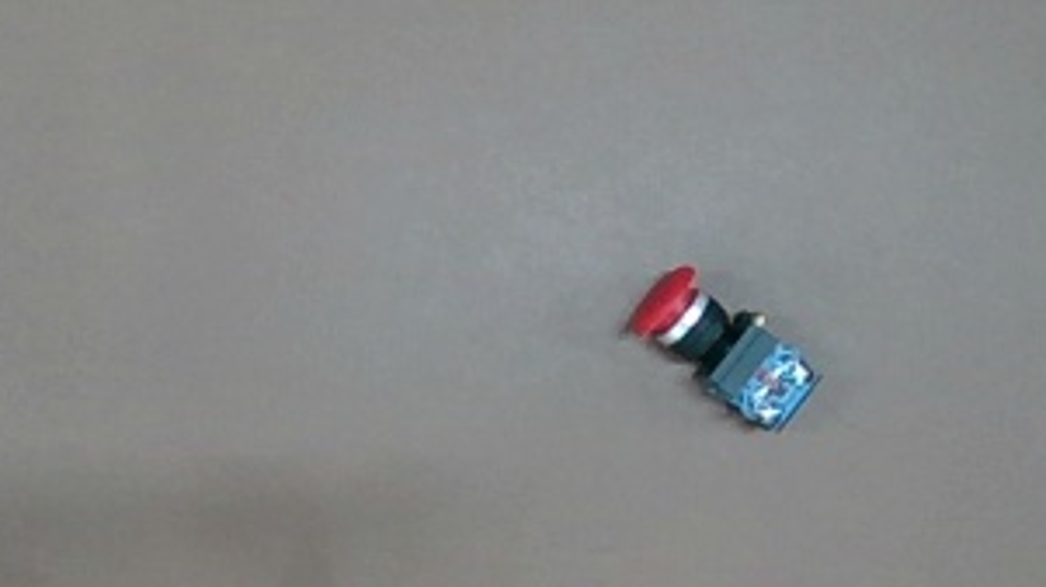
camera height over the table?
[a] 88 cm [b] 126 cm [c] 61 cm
c
